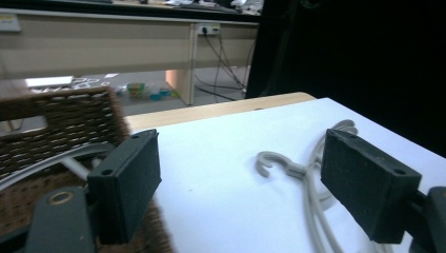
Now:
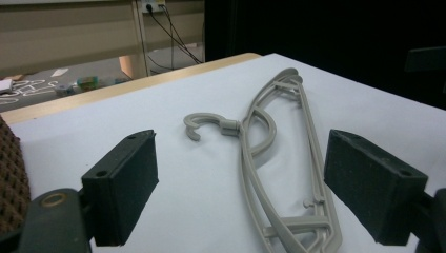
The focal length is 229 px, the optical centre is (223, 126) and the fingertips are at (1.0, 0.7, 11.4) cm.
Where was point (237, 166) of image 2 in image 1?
[303, 207]
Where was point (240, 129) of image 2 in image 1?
[306, 173]
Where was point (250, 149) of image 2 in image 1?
[318, 194]
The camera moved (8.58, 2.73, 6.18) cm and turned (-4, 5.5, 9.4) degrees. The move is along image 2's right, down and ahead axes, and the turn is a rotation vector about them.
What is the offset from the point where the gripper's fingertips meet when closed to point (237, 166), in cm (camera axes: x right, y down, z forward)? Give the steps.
Match in image 1: (303, 207)
Lens distortion: small
With the camera's turn undone = (303, 207) rotated by (4, -5.5, -9.4) degrees = (288, 176)
Shift in x = 288 − 237 = 51 px
Pixels from centre = 288 − 223 = 65 px
Depth = (focal length × move right − pixels from centre × move ahead) ÷ shift = (229 × 8.58 − 65 × 6.18) ÷ 51 = (1964.82 − 401.7) ÷ 51 = 1563.12 ÷ 51 = 30.6 cm
Right of the camera ≈ 2.0 cm
Down from the camera ≈ 5.2 cm
Offset = (right, down, depth) − fingertips = (2.0, 5.2, 30.6) − (1.0, 0.7, 11.4) = (1.0, 4.5, 19.2) cm
Between the fingers? no
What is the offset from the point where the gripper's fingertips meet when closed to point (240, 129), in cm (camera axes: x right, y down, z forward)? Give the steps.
Match in image 1: (306, 173)
Lens distortion: small
With the camera's turn undone = (306, 173) rotated by (4, -5.5, -9.4) degrees = (286, 144)
Shift in x = 286 − 240 = 46 px
Pixels from centre = 286 − 223 = 63 px
Depth = (focal length × move right − pixels from centre × move ahead) ÷ shift = (229 × 8.58 − 63 × 6.18) ÷ 46 = (1964.82 − 389.34) ÷ 46 = 1575.48 ÷ 46 = 34.2 cm
Right of the camera ≈ 2.6 cm
Down from the camera ≈ 0.3 cm
Offset = (right, down, depth) − fingertips = (2.6, 0.3, 34.2) − (1.0, 0.7, 11.4) = (1.6, -0.4, 22.8) cm
Between the fingers? no
